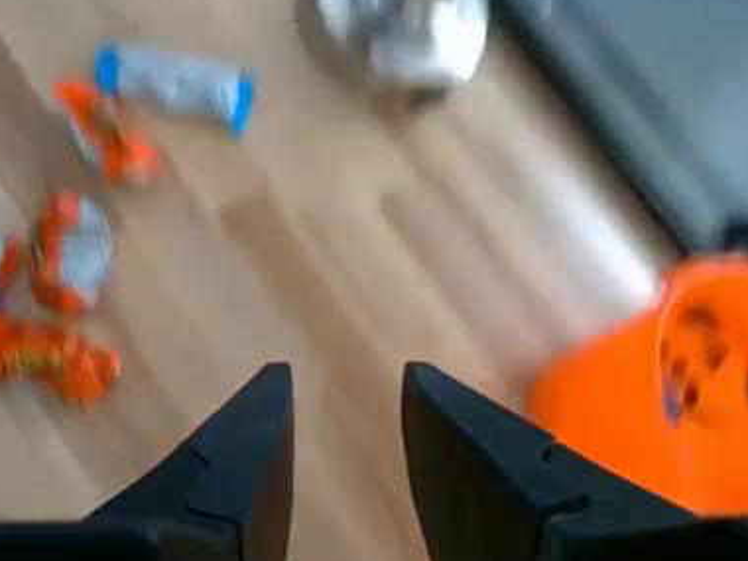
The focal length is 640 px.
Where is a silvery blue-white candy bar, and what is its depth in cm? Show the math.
Position in the image: (193, 83)
Endpoints: (98, 56), (251, 106)
Size in the image = √((251 − 98)² + (106 − 56)²) = 161 px
Physical size ≈ 9.3 cm
Distance = focal length × physical size / size in the image = 640 × 9.3 / 161 = 37.0 cm
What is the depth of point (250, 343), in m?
0.352
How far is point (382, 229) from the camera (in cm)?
40.1
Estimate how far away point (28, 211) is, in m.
0.339
